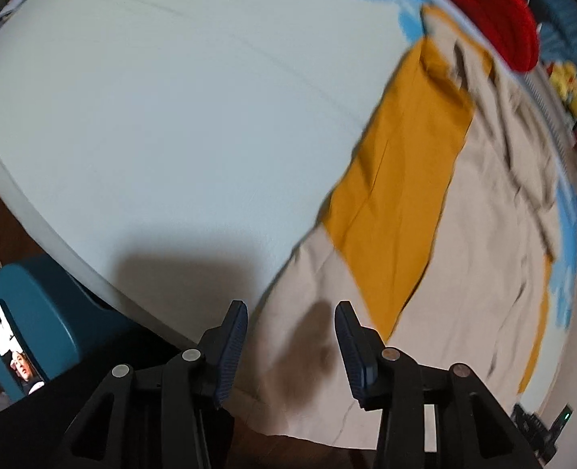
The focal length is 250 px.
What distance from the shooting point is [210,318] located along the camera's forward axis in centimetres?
14.5

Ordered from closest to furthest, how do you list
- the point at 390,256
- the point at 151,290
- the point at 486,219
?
the point at 151,290 < the point at 390,256 < the point at 486,219

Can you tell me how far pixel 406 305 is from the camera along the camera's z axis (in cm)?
17.9

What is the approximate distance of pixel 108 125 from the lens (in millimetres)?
136

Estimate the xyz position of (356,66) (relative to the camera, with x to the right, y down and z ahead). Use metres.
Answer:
(0.068, -0.172, 0.203)

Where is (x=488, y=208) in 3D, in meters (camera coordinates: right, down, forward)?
(0.238, -0.033, 0.223)

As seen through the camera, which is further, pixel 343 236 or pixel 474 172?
pixel 474 172

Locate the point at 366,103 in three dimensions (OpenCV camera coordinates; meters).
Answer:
(0.071, -0.122, 0.198)

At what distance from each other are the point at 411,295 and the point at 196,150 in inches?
7.76

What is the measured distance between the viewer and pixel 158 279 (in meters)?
0.139

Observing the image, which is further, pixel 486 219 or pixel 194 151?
pixel 486 219

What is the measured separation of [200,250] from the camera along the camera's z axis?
0.148 metres

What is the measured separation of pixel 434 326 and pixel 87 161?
0.314m

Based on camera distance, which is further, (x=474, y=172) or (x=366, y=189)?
(x=474, y=172)

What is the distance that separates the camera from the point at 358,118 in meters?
0.193

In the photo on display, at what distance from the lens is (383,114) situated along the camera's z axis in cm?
18.5

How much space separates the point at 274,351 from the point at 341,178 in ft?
0.430

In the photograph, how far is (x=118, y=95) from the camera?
139 mm

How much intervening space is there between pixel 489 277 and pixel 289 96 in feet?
0.928

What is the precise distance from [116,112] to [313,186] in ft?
0.541

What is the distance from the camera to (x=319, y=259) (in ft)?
0.512

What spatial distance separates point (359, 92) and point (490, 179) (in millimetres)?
197

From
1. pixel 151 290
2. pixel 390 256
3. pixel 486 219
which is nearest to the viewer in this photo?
pixel 151 290
